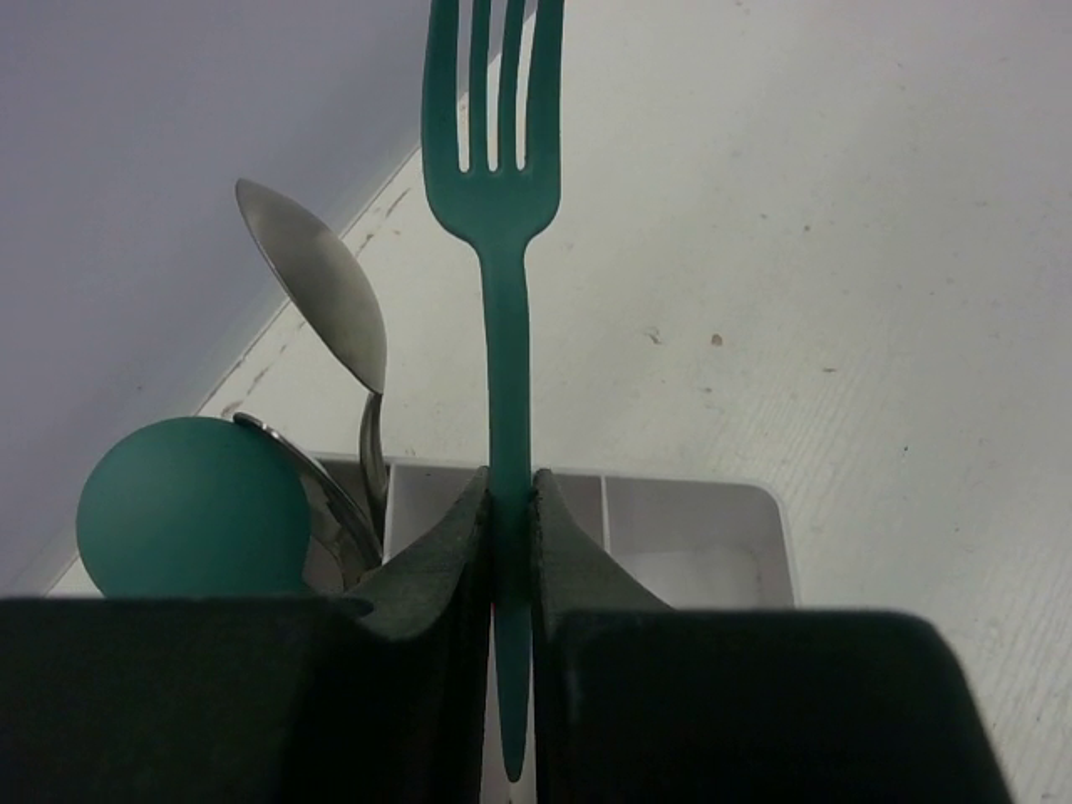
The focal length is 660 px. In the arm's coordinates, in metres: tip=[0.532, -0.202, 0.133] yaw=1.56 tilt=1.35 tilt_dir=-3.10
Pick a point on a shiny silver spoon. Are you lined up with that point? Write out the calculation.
Shiny silver spoon: pixel (319, 285)
Going straight down, the gripper lands at: (595, 613)
Error right in the image ≈ -0.024 m
Error up in the image ≈ 0.031 m
Image right, in the arm's axes = (cos(yaw), sin(yaw)) = (cos(1.56), sin(1.56)) = (0.011, 1.000)
Image up, in the arm's axes = (-sin(yaw), cos(yaw)) = (-1.000, 0.011)
Move = error right * image right + error up * image up = -0.024 * (0.011, 1.000) + 0.031 * (-1.000, 0.011) = (-0.031, -0.024) m
Target = tip + move = (0.532, -0.202) + (-0.031, -0.024) = (0.501, -0.226) m
Distance to move = sqrt((-0.031)^2 + (-0.024)^2) = 0.039 m
Lined up (within 0.02 m)? 0.039 >= 0.02, so no
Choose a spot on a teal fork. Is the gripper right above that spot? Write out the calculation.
Teal fork: pixel (503, 302)
Going straight down, the gripper lands at: (595, 613)
Error right in the image ≈ 0.011 m, after correcting for the viewing angle (in raw pixels, the point is left of the landing spot)
Error up in the image ≈ 0.025 m
Image right, in the arm's axes = (cos(yaw), sin(yaw)) = (cos(1.56), sin(1.56)) = (0.011, 1.000)
Image up, in the arm's axes = (-sin(yaw), cos(yaw)) = (-1.000, 0.011)
Move = error right * image right + error up * image up = 0.011 * (0.011, 1.000) + 0.025 * (-1.000, 0.011) = (-0.025, 0.011) m
Target = tip + move = (0.532, -0.202) + (-0.025, 0.011) = (0.507, -0.191) m
Distance to move = sqrt((-0.025)^2 + 0.011^2) = 0.027 m
Lined up (within 0.02 m)? 0.027 >= 0.02, so no
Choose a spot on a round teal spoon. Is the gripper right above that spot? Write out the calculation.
Round teal spoon: pixel (193, 508)
Going straight down, the gripper lands at: (595, 613)
Error right in the image ≈ -0.052 m
Error up in the image ≈ -0.007 m, after correcting for the viewing angle (in raw pixels, the point is above the landing spot)
Image right, in the arm's axes = (cos(yaw), sin(yaw)) = (cos(1.56), sin(1.56)) = (0.011, 1.000)
Image up, in the arm's axes = (-sin(yaw), cos(yaw)) = (-1.000, 0.011)
Move = error right * image right + error up * image up = -0.052 * (0.011, 1.000) + (-0.007) * (-1.000, 0.011) = (0.006, -0.052) m
Target = tip + move = (0.532, -0.202) + (0.006, -0.052) = (0.538, -0.254) m
Distance to move = sqrt(0.006^2 + (-0.052)^2) = 0.052 m
Lined up (within 0.02 m)? 0.052 >= 0.02, so no
